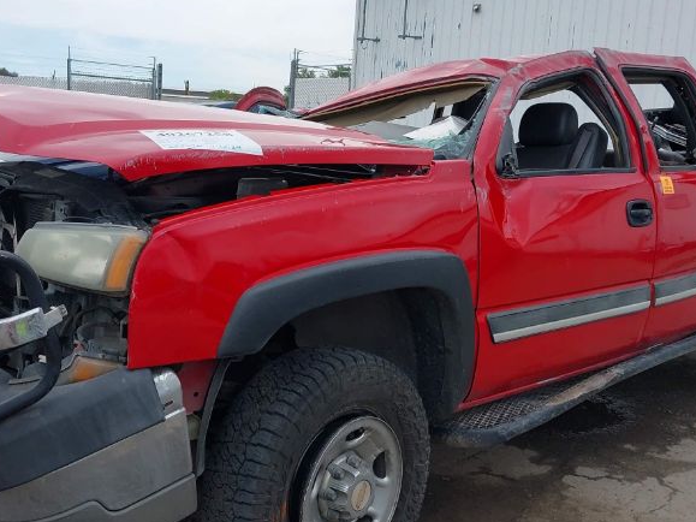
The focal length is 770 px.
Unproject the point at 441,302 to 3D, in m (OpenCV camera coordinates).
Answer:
(0.31, 0.14, 2.55)

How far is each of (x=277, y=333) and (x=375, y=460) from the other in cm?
50

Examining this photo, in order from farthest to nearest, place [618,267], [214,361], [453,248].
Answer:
1. [618,267]
2. [453,248]
3. [214,361]

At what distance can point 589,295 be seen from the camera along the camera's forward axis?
10.2 feet

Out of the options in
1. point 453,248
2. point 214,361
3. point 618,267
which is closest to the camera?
point 214,361

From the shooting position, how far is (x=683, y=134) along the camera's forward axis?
4713 millimetres

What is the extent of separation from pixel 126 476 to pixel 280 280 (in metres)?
0.62

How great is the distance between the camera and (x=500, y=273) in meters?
2.71

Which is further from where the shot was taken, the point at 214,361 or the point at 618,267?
the point at 618,267

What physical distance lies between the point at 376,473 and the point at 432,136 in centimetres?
136

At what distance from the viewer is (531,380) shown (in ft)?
10.0

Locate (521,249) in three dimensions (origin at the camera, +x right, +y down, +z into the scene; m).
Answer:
(0.61, -0.04, 2.76)

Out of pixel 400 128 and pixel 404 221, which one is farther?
pixel 400 128

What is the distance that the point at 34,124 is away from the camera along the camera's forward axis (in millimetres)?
2049

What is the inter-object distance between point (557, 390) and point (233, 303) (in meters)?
1.71

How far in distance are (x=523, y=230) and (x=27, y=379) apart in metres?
1.72

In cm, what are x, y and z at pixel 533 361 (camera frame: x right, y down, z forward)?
(70, 38, 296)

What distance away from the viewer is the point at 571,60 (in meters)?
3.30

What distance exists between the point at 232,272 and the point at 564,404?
5.28 feet

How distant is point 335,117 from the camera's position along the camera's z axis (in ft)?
12.7

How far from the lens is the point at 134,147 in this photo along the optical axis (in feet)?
6.37

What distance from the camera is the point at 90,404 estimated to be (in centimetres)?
176
